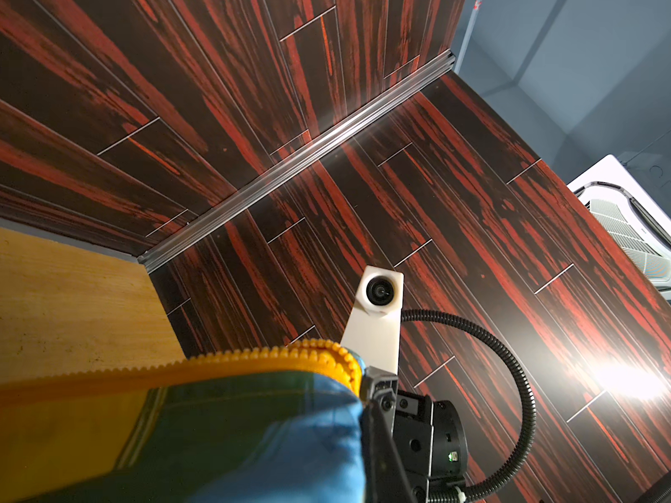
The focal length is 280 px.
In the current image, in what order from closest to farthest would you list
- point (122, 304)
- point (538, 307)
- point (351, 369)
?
point (351, 369) < point (122, 304) < point (538, 307)

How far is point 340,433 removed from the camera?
78mm

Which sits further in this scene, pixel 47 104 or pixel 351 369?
pixel 47 104

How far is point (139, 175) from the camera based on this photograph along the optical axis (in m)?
0.546

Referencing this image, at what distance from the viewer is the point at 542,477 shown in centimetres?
53.4

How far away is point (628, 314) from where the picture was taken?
1.888ft

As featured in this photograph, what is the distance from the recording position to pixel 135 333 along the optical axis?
548 mm

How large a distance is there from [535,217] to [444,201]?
21.6 centimetres

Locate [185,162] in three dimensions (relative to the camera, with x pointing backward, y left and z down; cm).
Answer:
(-57.9, 28.9, -16.1)

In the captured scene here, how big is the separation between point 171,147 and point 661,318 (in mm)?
1062

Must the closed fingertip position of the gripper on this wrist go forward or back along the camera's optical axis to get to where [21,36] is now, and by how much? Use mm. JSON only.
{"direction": "forward", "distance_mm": 238}

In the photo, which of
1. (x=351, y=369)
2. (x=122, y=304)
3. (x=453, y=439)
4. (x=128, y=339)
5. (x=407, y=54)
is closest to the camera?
(x=351, y=369)

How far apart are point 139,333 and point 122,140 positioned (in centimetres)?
31.9

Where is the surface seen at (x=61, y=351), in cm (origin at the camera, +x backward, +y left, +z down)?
(-41.5, 37.3, 12.9)

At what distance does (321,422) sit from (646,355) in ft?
2.769

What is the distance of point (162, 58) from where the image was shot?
411 mm

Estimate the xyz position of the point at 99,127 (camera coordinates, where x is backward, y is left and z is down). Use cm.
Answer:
(-44.3, 34.2, -16.8)

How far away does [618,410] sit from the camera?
0.542 meters

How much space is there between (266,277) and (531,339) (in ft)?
2.041

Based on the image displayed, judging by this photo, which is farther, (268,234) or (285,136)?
(268,234)

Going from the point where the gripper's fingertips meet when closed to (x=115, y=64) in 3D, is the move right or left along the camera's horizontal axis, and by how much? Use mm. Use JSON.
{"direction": "left", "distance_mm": 286}

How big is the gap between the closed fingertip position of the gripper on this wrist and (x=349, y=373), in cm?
1.4

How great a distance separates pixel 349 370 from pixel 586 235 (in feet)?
2.597

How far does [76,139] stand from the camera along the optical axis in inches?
17.35

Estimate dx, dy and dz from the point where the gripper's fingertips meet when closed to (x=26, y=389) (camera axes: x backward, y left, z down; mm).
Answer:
(-2, 102, -13)

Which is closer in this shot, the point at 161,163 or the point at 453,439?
the point at 453,439

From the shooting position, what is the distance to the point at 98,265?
0.570 metres
